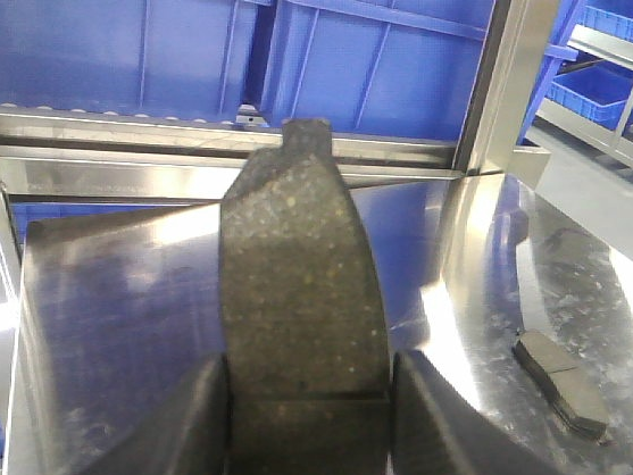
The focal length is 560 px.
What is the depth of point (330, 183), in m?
0.108
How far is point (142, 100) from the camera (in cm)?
70.9
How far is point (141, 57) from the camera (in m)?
0.679
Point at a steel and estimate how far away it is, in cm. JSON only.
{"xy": [519, 31], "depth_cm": 68.4}
